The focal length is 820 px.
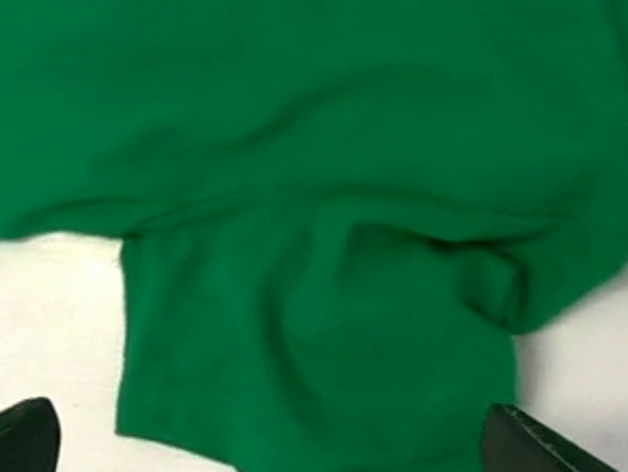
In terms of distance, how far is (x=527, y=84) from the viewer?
273 mm

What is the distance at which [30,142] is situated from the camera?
1.085 ft

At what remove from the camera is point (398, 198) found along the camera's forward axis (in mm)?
283

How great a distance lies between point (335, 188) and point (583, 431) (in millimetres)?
118

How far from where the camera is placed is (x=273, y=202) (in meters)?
0.299

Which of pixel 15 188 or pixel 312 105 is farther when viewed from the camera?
pixel 15 188

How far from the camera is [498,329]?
266 mm

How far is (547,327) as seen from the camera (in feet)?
0.892

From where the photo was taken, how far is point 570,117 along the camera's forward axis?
267mm

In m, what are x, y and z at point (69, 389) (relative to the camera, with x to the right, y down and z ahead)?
(-0.099, 0.062, 0.325)

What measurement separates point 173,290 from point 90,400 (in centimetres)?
6.0

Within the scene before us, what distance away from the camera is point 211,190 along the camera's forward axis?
30.6cm

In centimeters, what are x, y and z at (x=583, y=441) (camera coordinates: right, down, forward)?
(8.9, 6.8, 26.6)

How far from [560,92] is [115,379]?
0.195 meters

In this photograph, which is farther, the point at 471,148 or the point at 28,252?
the point at 28,252

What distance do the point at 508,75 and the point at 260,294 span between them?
0.368 ft

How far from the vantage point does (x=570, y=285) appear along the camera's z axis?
0.874ft

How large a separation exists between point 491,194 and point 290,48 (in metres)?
0.089

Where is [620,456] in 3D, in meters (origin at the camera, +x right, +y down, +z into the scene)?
(0.100, 0.072, 0.262)

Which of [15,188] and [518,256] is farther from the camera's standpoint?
[15,188]
